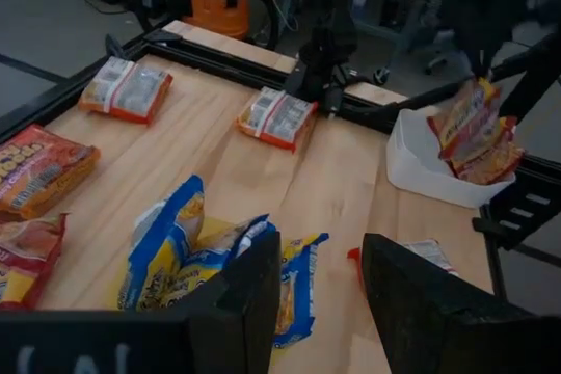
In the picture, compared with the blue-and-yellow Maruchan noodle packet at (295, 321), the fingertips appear higher.
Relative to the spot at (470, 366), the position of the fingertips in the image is higher.
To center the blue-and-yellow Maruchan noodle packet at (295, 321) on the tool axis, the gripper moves 0 inches left and 6 inches down.
